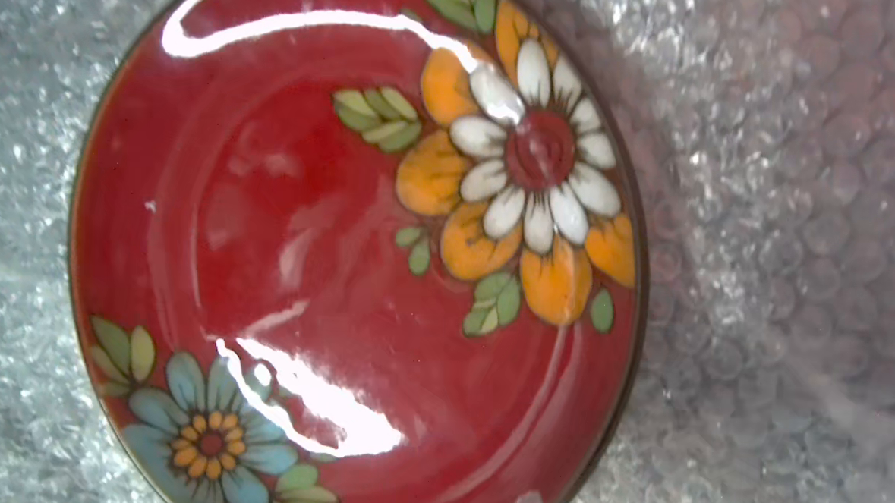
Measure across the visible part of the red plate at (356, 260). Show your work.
Physical size ≈ 16.1 cm
Edge pixels: (88, 374), (620, 139)
Apparent size = √((620 - 88)² + (374 - 139)²) = 582 px
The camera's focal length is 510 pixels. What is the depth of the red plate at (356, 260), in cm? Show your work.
Depth = focal length · physical size / apparent size = 510 · 16.1 / 582 = 14.1 cm
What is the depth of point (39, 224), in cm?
16.9
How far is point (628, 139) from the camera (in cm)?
13.7
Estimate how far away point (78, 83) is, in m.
0.16
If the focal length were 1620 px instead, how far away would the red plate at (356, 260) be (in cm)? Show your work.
Depth = focal length · physical size / apparent size = 1620 · 16.1 / 582 = 44.8 cm
